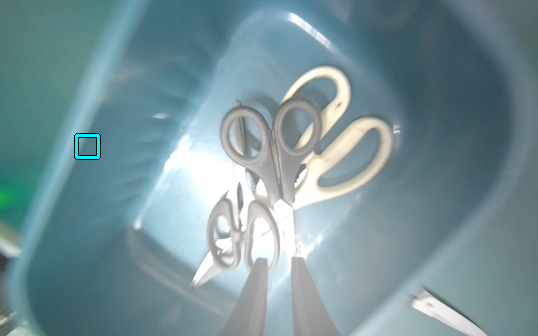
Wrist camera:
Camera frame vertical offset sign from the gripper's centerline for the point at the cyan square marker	up
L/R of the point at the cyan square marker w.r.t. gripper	left
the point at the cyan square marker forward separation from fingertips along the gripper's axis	2 centimeters
